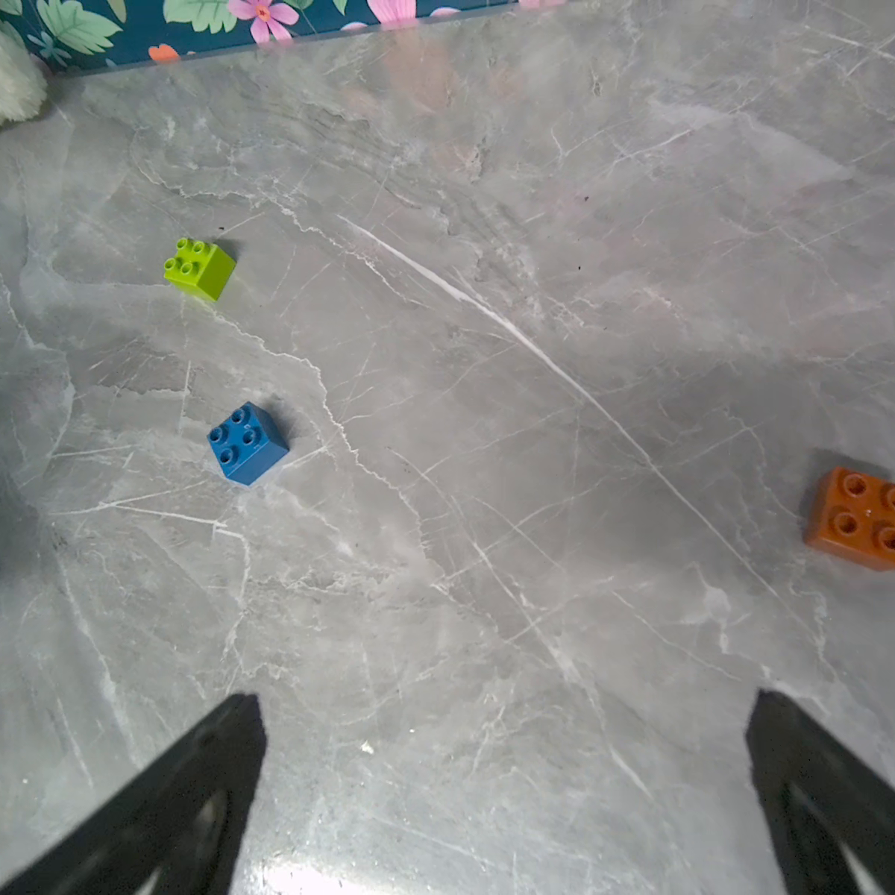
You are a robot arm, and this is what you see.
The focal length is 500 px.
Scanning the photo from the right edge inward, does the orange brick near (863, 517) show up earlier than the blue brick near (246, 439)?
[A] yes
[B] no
A
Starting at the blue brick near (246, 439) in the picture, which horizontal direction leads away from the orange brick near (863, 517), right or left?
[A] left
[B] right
A
